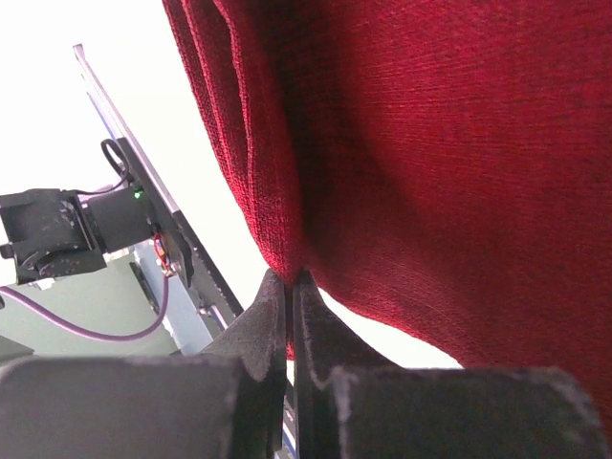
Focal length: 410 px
1. Give the depth of the cloth at (478, 163) relative to the camera. Measure in inches. Just the number.
3.8
2. Work out how far the spot at pixel (287, 154) is from the camera's viewpoint. Measure in inches. Just the number.
5.2
3. what's the real distance the cloth at (478, 163) to the spot at pixel (412, 185)
Measure in inches. Just the number.
0.9
